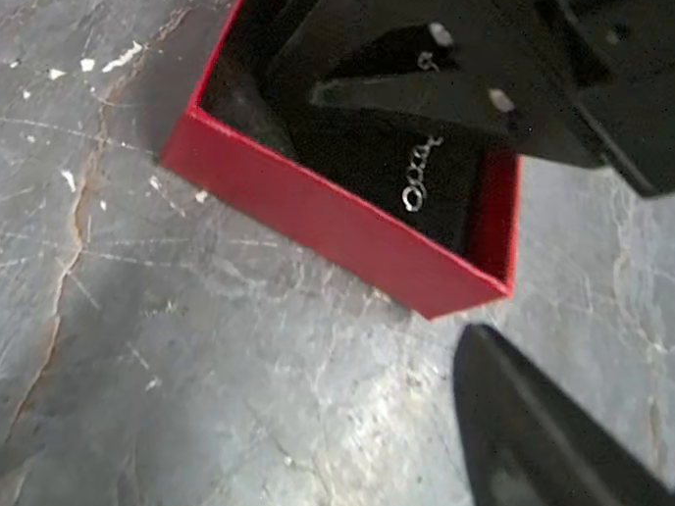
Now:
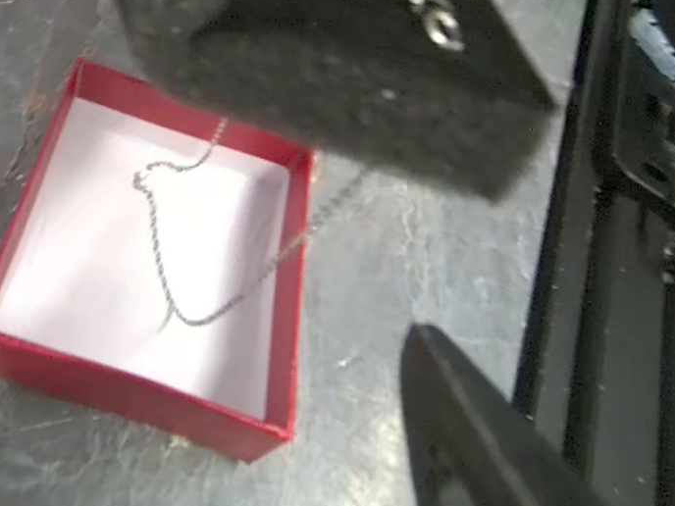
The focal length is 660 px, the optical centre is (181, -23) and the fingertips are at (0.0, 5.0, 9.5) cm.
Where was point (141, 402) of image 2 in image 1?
[352, 240]
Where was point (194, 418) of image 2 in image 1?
[406, 261]
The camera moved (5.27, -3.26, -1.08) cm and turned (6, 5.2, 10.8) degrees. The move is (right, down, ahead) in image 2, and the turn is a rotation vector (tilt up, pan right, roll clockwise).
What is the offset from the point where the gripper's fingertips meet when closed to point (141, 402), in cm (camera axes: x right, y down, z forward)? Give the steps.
Same point in image 1: (352, 240)
Lens distortion: small
Corrected for the turn = (352, 240) rotated by (-6, -5.2, -10.8) degrees = (349, 284)
Parallax in x = 349 − 141 = 208 px
Pixels from centre = 349 − 181 = 168 px
Depth = (focal length × move right − pixels from centre × move ahead) ÷ parallax = (660 × 5.27 − 168 × (-1.08)) ÷ 208 = (3478.2 − (-181.44)) ÷ 208 = 3659.64 ÷ 208 = 17.6 cm
Right of the camera ≈ -1.1 cm
Down from the camera ≈ 10.6 cm
Offset = (right, down, depth) − fingertips = (-1.1, 10.6, 17.6) − (0.0, 5.0, 9.5) = (-1.1, 5.6, 8.1) cm
Is that point where the fingertips would close? no
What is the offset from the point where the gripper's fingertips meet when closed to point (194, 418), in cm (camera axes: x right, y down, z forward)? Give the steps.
Same point in image 1: (406, 261)
Lens distortion: small
Corrected for the turn = (406, 261) rotated by (-6, -5.2, -10.8) degrees = (406, 293)
Parallax in x = 406 − 194 = 212 px
Pixels from centre = 406 − 181 = 225 px
Depth = (focal length × move right − pixels from centre × move ahead) ÷ parallax = (660 × 5.27 − 225 × (-1.08)) ÷ 212 = (3478.2 − (-243)) ÷ 212 = 3721.2 ÷ 212 = 17.6 cm
Right of the camera ≈ 0.3 cm
Down from the camera ≈ 11.1 cm
Offset = (right, down, depth) − fingertips = (0.3, 11.1, 17.6) − (0.0, 5.0, 9.5) = (0.3, 6.1, 8.1) cm
Is that point where the fingertips would close? no
